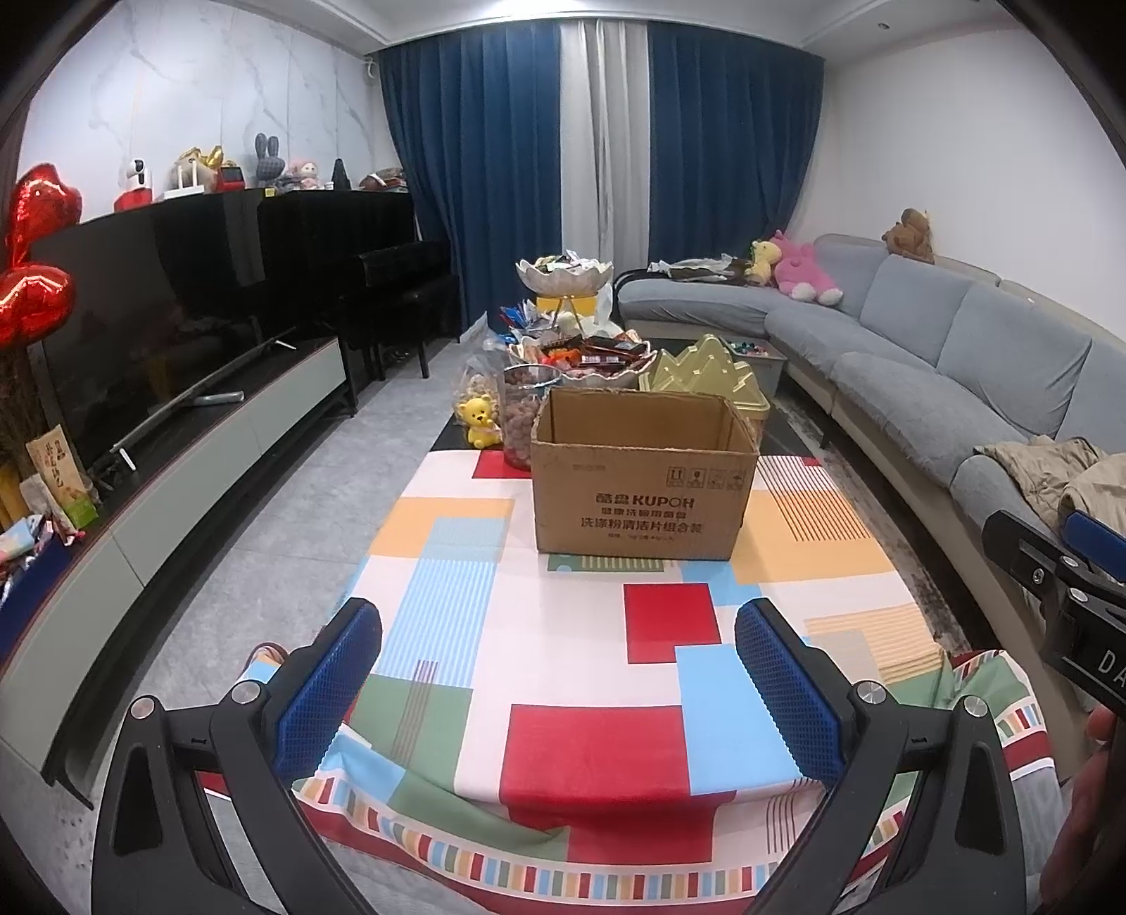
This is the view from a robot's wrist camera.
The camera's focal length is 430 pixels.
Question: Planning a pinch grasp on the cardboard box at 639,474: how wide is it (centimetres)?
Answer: 22.8 cm

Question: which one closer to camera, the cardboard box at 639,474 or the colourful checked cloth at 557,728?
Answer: The colourful checked cloth

